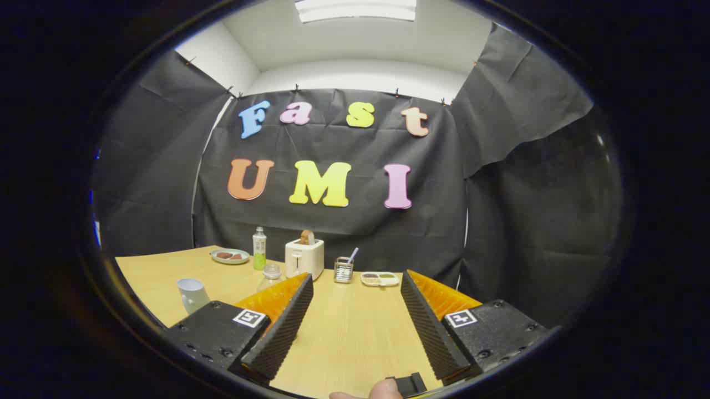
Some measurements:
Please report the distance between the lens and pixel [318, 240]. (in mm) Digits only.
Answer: 832
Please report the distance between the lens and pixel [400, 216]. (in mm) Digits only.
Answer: 979
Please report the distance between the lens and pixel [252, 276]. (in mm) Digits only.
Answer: 549
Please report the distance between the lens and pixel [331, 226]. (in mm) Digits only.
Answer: 967
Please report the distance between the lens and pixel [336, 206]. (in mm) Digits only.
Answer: 990
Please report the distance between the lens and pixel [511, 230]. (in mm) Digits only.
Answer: 553
